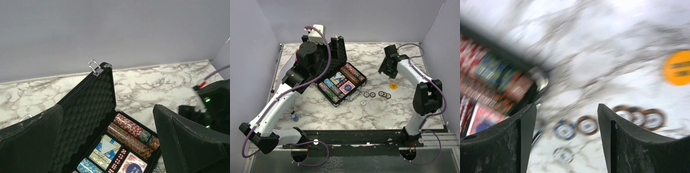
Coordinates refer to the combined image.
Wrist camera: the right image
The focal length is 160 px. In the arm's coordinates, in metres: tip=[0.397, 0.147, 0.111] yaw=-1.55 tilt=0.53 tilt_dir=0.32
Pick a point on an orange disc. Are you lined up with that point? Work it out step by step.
Orange disc: at (683, 67)
Spot straight below the gripper: (580, 77)
Offset right in the image ≈ 0.138 m
Offset up in the image ≈ 0.020 m
Image right, in the arm's axes = (cos(yaw), sin(yaw)) = (cos(-1.55), sin(-1.55)) = (0.021, -1.000)
Image up, in the arm's axes = (-sin(yaw), cos(yaw)) = (1.000, 0.021)
Move = offset right * image right + offset up * image up = 0.138 * (0.021, -1.000) + 0.020 * (1.000, 0.021) = (0.023, -0.138) m
Goal = tip + move = (0.397, 0.147) + (0.023, -0.138) = (0.420, 0.009) m
Distance to move = sqrt(0.023^2 + (-0.138)^2) = 0.140 m
Lined up (within 0.02 m)? 0.140 >= 0.02, so no
